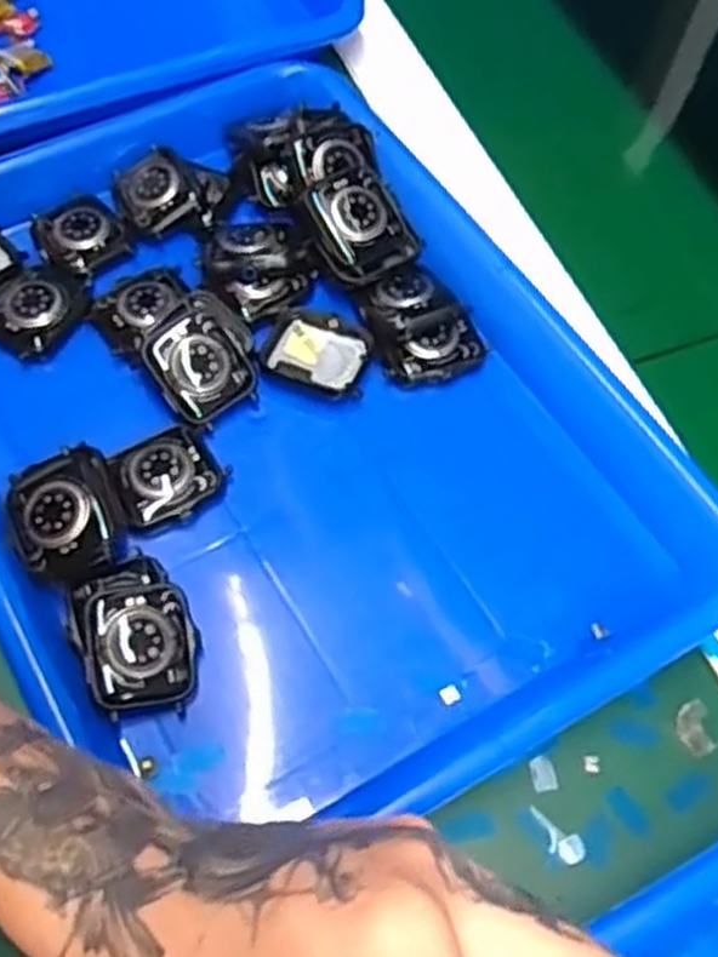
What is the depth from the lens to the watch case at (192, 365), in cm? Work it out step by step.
Edge pixels: (169, 314), (231, 407)
Physical span across the line of sight ≈ 4.6 cm
Span in pixels = √((231 - 169)² + (407 - 314)²) = 112 px
Focal length ≈ 950 px
Distance from the camera = focal length × physical span / span in pixels = 950 × 4.6 / 112 = 39.0 cm
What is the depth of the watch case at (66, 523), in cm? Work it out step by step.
Edge pixels: (46, 459), (87, 578)
Physical span across the line of sight ≈ 4.7 cm
Span in pixels = √((87 - 46)² + (578 - 459)²) = 126 px
Distance from the camera = focal length × physical span / span in pixels = 950 × 4.7 / 126 = 35.4 cm
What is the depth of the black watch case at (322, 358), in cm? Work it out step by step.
Edge pixels: (271, 332), (365, 368)
Physical span across the line of sight ≈ 4.3 cm
Span in pixels = √((365 - 271)² + (368 - 332)²) = 101 px
Distance from the camera = focal length × physical span / span in pixels = 950 × 4.3 / 101 = 40.4 cm
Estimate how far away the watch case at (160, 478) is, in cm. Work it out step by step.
Edge pixels: (125, 521), (226, 474)
Physical span across the line of sight ≈ 4.3 cm
Span in pixels = √((226 - 125)² + (521 - 474)²) = 111 px
Distance from the camera = focal length × physical span / span in pixels = 950 × 4.3 / 111 = 36.8 cm
